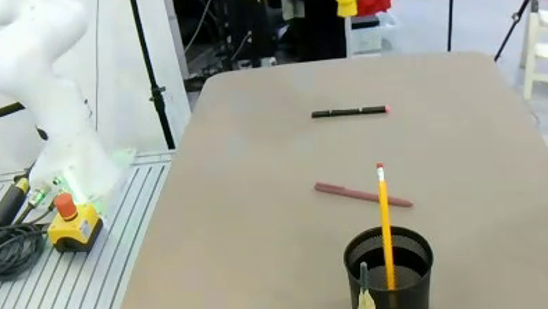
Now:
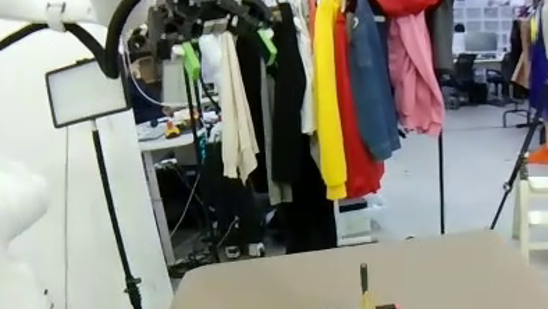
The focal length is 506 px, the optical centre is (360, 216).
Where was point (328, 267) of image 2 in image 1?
[337, 80]
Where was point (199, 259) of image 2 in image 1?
[213, 73]
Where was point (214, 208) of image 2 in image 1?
[228, 23]
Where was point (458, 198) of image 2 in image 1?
[470, 23]
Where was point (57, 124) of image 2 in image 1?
out of view
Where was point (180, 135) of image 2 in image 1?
out of view
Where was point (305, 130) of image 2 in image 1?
out of view
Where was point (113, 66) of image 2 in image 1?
out of view
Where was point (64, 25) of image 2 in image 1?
out of view
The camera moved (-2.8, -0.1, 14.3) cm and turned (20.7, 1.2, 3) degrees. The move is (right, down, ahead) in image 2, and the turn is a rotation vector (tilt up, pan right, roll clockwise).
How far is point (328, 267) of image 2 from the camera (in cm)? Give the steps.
In image 1: (337, 80)
Lens distortion: small
Corrected for the turn = (337, 80) rotated by (-20.7, -1.2, -3) degrees = (325, 268)
Parallax in x = 325 - 328 = -3 px, too small to triangulate
Estimated depth ~ 87.4 cm
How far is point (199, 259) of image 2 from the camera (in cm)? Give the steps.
In image 1: (213, 73)
Lens distortion: too large to triangulate
Estimated depth ~ 309.7 cm
